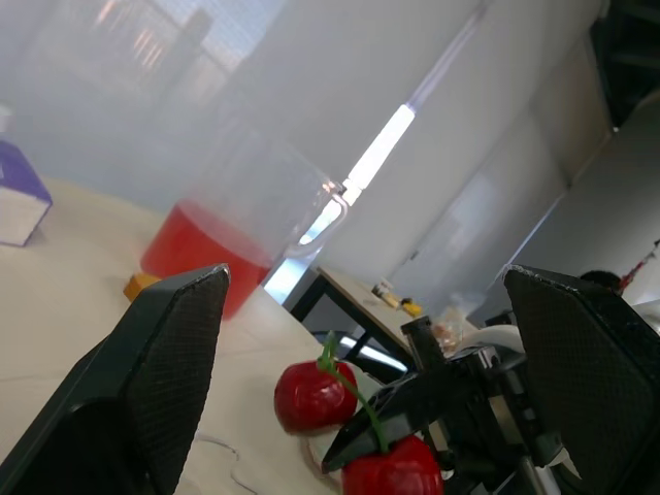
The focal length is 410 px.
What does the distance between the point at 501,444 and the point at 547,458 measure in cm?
1.6

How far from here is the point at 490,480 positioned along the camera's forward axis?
153 millimetres

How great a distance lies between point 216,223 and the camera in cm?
53.3

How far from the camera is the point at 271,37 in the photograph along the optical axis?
93.9cm

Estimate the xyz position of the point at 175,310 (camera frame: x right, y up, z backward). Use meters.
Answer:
(-0.027, -0.011, -0.070)

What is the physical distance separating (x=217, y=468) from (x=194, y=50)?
79.6 centimetres

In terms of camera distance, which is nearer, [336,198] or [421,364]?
[421,364]

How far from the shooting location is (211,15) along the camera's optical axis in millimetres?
820

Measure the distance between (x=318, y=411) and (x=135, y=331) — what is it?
8.1 cm

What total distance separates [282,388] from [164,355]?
7.7 centimetres

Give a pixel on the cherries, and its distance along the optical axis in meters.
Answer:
[316, 394], 0.131 meters

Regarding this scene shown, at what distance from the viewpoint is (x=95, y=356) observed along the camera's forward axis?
0.197ft

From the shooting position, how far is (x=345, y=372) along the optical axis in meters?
0.138

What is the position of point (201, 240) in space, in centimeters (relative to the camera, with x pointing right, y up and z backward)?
(-17.3, 1.1, -53.0)

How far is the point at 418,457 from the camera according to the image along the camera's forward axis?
0.385 ft

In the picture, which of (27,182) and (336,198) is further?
(336,198)

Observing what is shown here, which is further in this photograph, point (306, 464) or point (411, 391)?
point (306, 464)

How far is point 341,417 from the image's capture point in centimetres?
13.1
